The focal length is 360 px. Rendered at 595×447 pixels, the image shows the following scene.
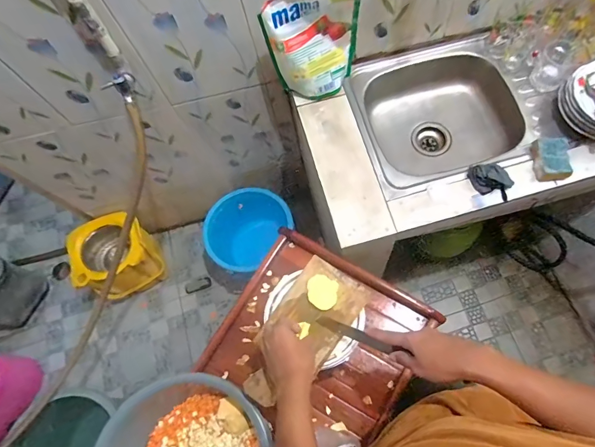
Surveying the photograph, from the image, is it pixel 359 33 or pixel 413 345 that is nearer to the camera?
pixel 413 345

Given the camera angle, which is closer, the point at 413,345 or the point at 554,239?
the point at 413,345

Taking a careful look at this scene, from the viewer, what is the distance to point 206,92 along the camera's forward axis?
100.3cm

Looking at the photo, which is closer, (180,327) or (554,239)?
(554,239)

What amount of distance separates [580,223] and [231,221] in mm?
1147

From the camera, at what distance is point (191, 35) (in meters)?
0.857

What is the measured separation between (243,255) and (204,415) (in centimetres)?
66.4

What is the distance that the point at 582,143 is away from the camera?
2.691 feet

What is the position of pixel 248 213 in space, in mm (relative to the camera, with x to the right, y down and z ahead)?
(-166, -29, 1340)

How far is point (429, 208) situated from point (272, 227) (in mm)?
659

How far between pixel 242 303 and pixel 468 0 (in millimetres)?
903

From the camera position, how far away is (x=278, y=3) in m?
0.764

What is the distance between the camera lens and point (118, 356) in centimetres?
146.0

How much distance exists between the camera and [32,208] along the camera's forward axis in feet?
5.350

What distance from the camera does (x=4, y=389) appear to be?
1.444 m

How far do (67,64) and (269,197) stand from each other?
2.078ft

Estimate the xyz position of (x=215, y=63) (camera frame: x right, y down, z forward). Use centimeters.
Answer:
(-18.6, -37.3, 93.1)

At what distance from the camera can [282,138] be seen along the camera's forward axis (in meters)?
1.235

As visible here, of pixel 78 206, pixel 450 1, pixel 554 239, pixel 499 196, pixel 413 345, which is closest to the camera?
pixel 413 345

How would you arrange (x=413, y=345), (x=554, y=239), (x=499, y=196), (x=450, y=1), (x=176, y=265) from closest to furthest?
1. (x=413, y=345)
2. (x=499, y=196)
3. (x=450, y=1)
4. (x=554, y=239)
5. (x=176, y=265)

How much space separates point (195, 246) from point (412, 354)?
4.147 ft

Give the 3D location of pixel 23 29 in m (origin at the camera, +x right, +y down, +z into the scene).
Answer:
(-0.507, -0.358, 0.795)

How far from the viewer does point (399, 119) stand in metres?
1.016
